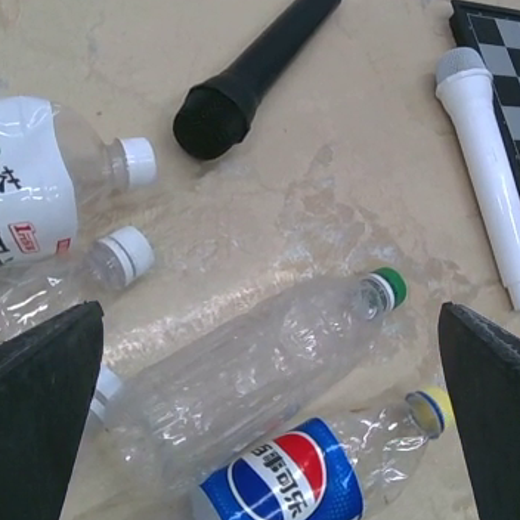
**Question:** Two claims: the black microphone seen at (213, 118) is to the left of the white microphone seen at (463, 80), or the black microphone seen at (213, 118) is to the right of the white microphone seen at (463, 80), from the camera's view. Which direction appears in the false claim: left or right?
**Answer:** right

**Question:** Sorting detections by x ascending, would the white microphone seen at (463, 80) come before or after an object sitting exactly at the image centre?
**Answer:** after

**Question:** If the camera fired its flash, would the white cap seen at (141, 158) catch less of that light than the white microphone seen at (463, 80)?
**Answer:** no

